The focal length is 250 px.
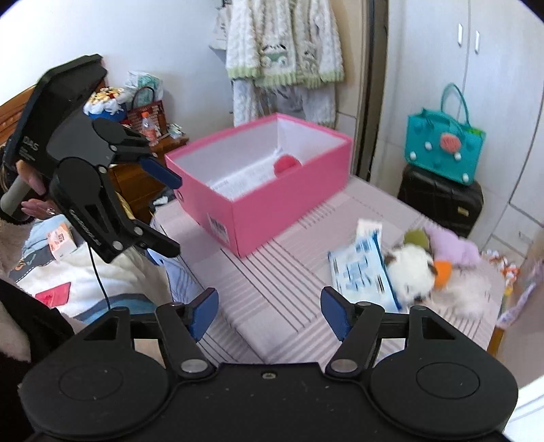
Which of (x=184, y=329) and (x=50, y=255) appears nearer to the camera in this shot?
(x=184, y=329)

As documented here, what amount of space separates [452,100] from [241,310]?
41.96 inches

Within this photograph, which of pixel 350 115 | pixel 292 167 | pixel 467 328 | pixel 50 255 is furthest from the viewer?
pixel 350 115

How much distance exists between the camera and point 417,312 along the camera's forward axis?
0.079 m

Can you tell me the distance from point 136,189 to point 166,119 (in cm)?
53.7

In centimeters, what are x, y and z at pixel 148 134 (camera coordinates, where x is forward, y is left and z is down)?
(105.6, 57.6, -49.1)

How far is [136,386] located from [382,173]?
4.279ft

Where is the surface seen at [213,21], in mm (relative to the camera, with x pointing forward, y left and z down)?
(1105, 333, -1307)

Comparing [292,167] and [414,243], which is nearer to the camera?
[414,243]

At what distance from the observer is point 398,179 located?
109.9cm

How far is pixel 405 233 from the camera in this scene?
40.7 centimetres

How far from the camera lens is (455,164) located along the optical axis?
70.9 centimetres

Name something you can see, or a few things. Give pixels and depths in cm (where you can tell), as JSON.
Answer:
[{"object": "black suitcase", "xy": [442, 201], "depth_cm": 77.4}, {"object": "blue tissue pack", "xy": [362, 272], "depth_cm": 30.1}, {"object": "purple plush", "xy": [451, 250], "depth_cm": 33.1}, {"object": "white plush cat", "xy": [413, 267], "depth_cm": 27.1}, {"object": "teal handbag", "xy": [442, 150], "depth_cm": 71.9}, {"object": "red pompom", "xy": [287, 163]}]

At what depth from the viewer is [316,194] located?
17.18 inches

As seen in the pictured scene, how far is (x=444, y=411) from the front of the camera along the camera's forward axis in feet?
0.106

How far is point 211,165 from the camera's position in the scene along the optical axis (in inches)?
19.35

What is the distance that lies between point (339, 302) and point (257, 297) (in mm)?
232

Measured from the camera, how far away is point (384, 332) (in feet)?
0.262
